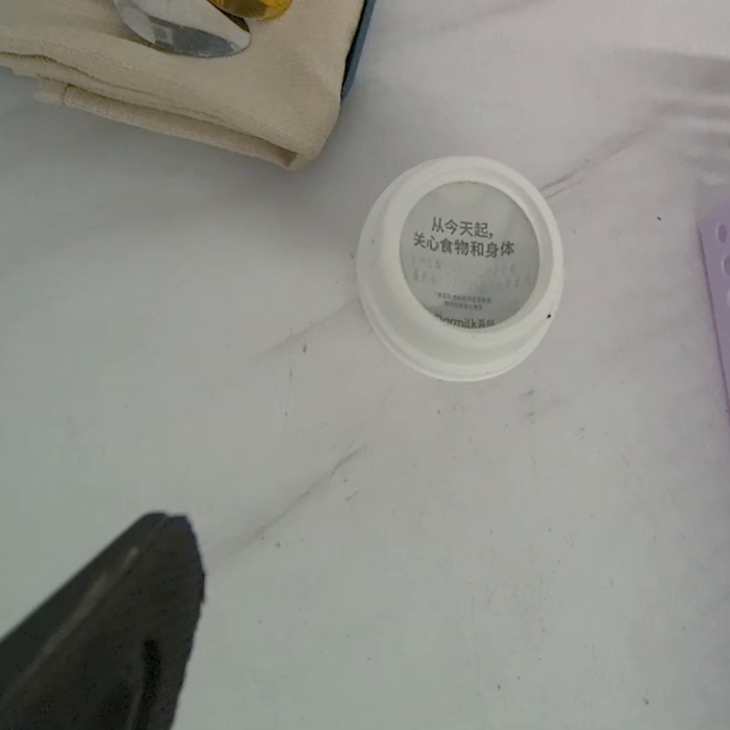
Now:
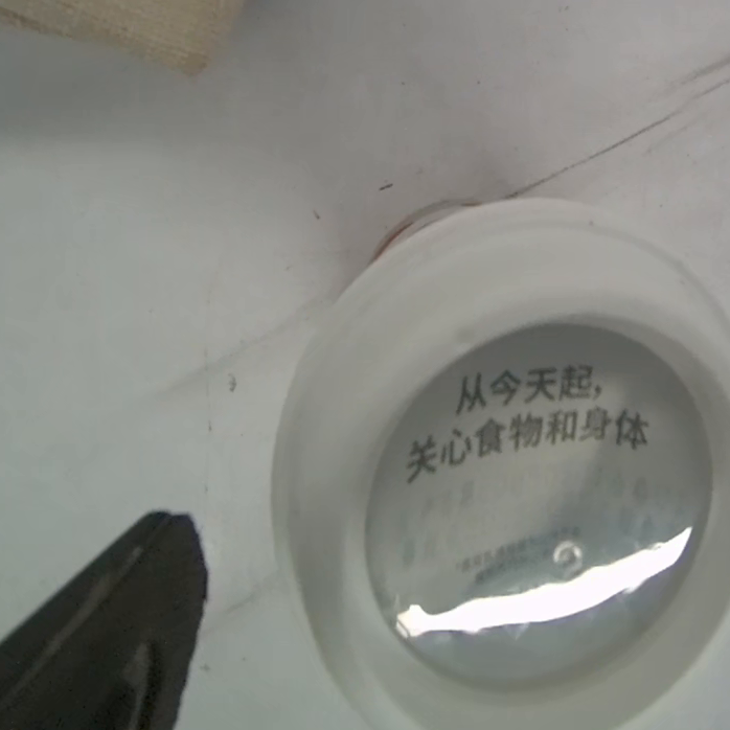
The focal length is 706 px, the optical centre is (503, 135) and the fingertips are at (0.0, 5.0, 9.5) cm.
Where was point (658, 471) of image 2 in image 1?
[519, 261]
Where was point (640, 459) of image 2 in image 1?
[512, 258]
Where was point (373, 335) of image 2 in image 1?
[394, 192]
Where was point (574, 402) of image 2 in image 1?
[481, 239]
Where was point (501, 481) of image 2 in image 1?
[453, 265]
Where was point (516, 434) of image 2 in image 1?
[457, 247]
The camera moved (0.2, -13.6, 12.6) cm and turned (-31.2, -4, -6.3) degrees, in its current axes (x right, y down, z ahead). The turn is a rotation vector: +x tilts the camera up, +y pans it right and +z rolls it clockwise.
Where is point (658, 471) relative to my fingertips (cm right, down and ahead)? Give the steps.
In image 1: (519, 261)
Lens distortion: small
With the camera's turn undone = (519, 261) rotated by (31.2, 4, 6.3) degrees = (580, -133)
Disparity in y = -133 - 471 = -604 px
Pixels from centre = -133 - 135 = -268 px
Depth = (focal length · move down - pixels from centre · move ahead) / disparity = (706 · (-13.6) - (-268) · 12.6) / (-604) = (-9601.6 - (-3376.8)) / (-604) = -6224.8 / (-604) = 10.3 cm
Right of the camera ≈ 2.2 cm
Down from the camera ≈ 4.6 cm
From the fingertips = (right, down, depth) - fingertips = (2.2, 4.6, 10.3) - (0.0, 5.0, 9.5) = (2.2, -0.4, 0.8) cm
Is that point where the fingertips would close? maybe
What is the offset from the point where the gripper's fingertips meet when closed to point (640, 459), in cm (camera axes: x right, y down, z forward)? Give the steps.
In image 1: (512, 258)
Lens distortion: small
With the camera's turn undone = (512, 258) rotated by (31.2, 4, 6.3) degrees = (573, -137)
Disparity in y = -137 - 459 = -596 px
Pixels from centre = -137 - 135 = -272 px
Depth = (focal length · move down - pixels from centre · move ahead) / disparity = (706 · (-13.6) - (-272) · 12.6) / (-596) = (-9601.6 - (-3427.2)) / (-596) = -6174.4 / (-596) = 10.4 cm
Right of the camera ≈ 2.0 cm
Down from the camera ≈ 4.5 cm
From the fingertips = (right, down, depth) - fingertips = (2.0, 4.5, 10.4) - (0.0, 5.0, 9.5) = (2.0, -0.5, 0.9) cm
Is that point where the fingertips would close? maybe
